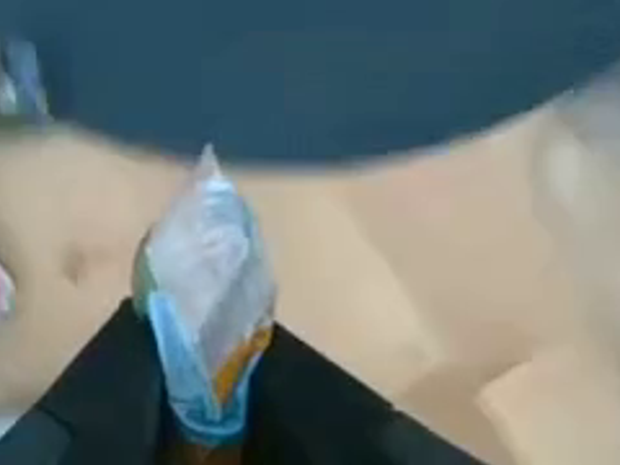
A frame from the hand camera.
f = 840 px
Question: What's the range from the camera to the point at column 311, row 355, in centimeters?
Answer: 9 cm, roughly.

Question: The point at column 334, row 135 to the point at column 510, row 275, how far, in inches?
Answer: Somewhere around 3 in.

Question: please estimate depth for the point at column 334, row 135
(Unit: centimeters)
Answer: 30 cm, roughly.

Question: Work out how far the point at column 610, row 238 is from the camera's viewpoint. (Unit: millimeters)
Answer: 314 mm, roughly.

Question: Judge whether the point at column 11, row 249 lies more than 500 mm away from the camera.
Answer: No

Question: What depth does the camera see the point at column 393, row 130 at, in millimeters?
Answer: Roughly 298 mm.

